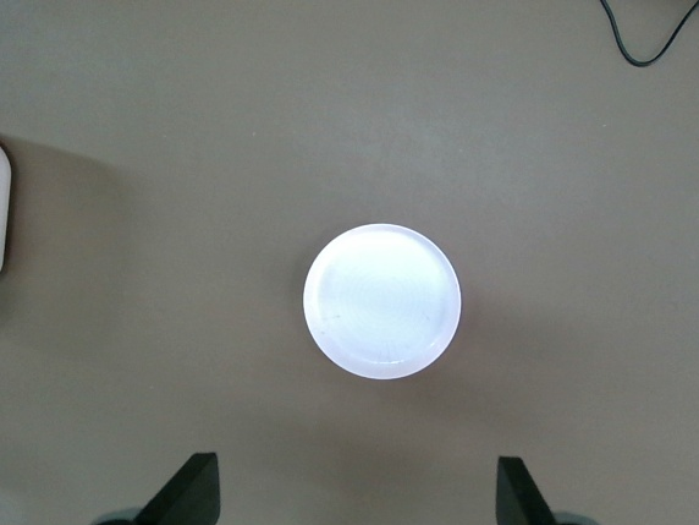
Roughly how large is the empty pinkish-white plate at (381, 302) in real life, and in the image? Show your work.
Physical span: about 18.6 cm
Edge pixels: (303, 301), (461, 301)
Span in pixels = 461 - 303 = 158 px
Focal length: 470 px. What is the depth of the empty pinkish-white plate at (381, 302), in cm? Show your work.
Depth = focal length * physical span / span in pixels = 470 * 18.6 / 158 = 55.3 cm
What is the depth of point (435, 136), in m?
0.538
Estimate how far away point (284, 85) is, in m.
0.541
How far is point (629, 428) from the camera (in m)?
0.575
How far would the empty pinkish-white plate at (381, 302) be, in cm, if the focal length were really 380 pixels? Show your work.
Depth = focal length * physical span / span in pixels = 380 * 18.6 / 158 = 44.7 cm
